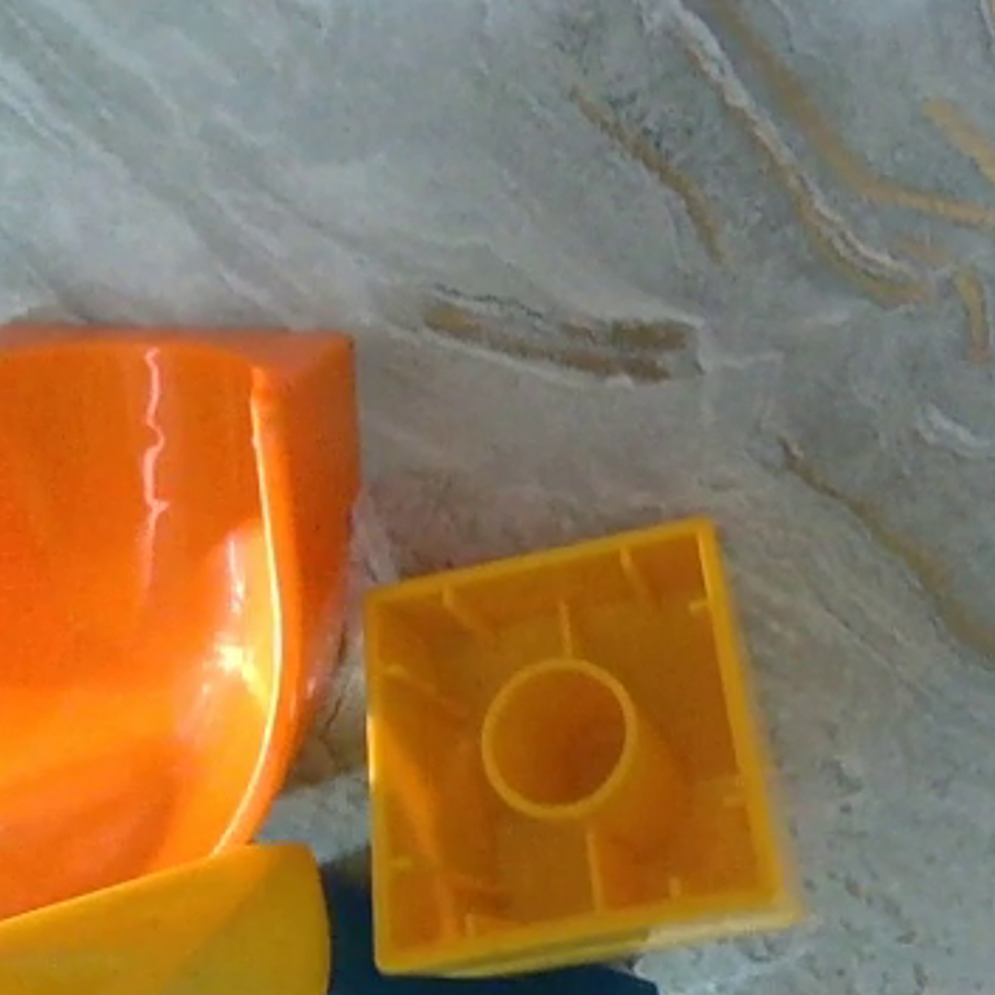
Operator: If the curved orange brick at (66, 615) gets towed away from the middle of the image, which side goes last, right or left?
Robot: right
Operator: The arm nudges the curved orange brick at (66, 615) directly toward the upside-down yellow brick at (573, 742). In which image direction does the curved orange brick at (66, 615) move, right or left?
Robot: right
